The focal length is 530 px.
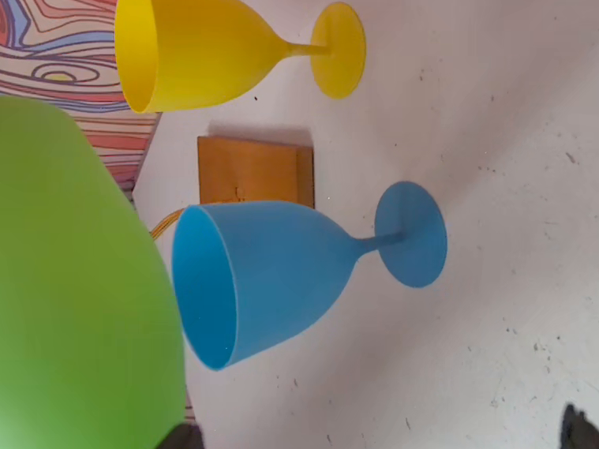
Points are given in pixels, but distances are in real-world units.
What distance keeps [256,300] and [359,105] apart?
0.204m

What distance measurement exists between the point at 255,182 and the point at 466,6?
285 mm

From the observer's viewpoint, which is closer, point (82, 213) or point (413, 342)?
point (82, 213)

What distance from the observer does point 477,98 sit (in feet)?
1.068

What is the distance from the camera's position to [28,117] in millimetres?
156

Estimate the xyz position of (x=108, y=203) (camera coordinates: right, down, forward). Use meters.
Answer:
(-0.053, -0.007, 0.159)

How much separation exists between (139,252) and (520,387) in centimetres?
27.1

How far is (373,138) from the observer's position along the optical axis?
0.416m

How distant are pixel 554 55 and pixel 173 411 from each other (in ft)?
0.827

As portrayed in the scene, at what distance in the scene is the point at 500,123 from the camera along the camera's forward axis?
0.313 m

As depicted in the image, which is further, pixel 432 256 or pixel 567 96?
pixel 432 256

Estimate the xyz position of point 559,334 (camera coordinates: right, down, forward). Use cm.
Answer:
(15.4, 6.1, 30.5)

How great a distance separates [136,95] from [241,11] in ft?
0.297

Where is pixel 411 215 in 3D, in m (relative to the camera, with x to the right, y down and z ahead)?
(0.084, -0.007, 0.392)

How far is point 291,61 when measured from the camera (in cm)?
49.7

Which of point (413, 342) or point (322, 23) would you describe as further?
point (322, 23)

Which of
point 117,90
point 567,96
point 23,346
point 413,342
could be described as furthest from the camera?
point 117,90

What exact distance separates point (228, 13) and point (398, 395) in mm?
302

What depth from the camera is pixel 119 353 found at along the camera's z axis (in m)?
0.147

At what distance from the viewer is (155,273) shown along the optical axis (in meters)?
0.161

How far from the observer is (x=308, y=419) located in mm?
563

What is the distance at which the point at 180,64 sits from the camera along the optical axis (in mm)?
329

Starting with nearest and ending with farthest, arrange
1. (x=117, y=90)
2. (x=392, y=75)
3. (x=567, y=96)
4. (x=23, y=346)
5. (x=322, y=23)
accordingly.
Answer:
(x=23, y=346)
(x=567, y=96)
(x=392, y=75)
(x=322, y=23)
(x=117, y=90)
